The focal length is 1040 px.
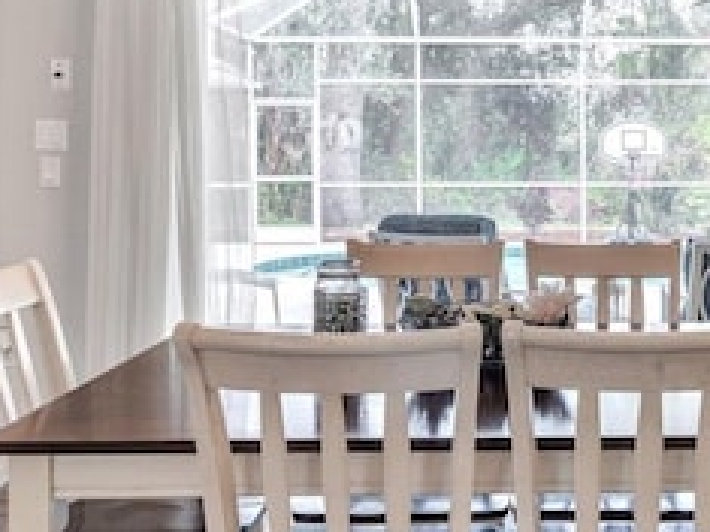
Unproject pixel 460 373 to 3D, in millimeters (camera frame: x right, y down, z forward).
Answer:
(145, 142, 1401)

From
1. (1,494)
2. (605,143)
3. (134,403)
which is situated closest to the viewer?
(134,403)

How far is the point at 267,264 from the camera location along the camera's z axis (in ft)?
21.1

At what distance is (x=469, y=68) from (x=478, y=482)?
4906mm

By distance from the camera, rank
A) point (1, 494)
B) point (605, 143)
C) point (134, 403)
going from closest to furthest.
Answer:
point (134, 403) < point (1, 494) < point (605, 143)

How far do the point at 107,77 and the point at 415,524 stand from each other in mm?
2318

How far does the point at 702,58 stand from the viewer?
6080 millimetres

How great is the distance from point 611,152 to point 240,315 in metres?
3.13

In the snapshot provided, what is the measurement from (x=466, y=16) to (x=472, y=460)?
5.17m

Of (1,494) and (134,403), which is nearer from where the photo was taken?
(134,403)

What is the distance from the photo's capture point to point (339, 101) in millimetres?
6392

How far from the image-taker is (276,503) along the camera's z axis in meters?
1.53

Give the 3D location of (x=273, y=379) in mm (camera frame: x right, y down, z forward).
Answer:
(-101, 147, 1424)

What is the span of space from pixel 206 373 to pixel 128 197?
8.28 ft

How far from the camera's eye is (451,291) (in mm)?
2754

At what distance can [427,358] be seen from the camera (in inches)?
54.9

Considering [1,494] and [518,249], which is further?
[518,249]

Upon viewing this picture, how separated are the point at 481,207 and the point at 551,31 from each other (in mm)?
1167

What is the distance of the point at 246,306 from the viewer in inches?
157

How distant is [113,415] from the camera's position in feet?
5.85

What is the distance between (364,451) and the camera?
5.26 ft

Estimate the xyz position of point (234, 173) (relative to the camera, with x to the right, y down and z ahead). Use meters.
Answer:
(-0.43, -0.35, 3.93)
